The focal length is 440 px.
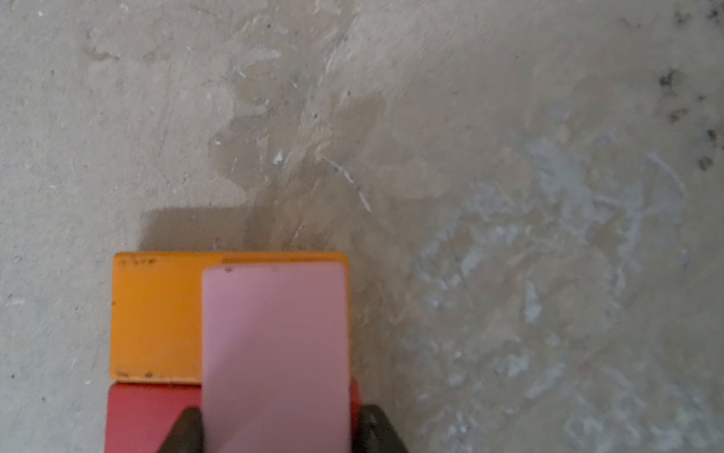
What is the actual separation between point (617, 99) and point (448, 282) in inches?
2.42

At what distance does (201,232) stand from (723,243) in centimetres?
13.0

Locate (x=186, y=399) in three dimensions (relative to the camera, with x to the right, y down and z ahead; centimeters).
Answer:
(-4.1, 3.8, 10.2)

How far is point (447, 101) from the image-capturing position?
4.80 inches

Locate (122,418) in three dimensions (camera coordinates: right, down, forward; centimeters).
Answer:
(-5.7, 4.2, 10.1)

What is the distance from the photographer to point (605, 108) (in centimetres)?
12.5

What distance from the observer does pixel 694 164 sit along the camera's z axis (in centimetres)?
12.7

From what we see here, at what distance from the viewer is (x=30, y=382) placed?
0.11m

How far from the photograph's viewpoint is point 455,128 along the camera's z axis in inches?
4.81

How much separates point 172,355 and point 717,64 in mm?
151

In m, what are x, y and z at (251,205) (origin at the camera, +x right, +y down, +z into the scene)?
(-0.031, -0.005, 0.118)

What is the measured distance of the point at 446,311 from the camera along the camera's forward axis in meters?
0.12

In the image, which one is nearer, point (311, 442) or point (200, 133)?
point (311, 442)

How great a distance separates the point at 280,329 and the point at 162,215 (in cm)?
5.4

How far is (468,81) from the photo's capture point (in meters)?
0.12

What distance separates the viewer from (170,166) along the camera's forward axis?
11.6cm

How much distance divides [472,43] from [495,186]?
3.6cm

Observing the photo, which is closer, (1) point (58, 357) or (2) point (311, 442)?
(2) point (311, 442)

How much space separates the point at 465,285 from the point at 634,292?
0.04m

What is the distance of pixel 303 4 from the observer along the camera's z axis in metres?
0.12
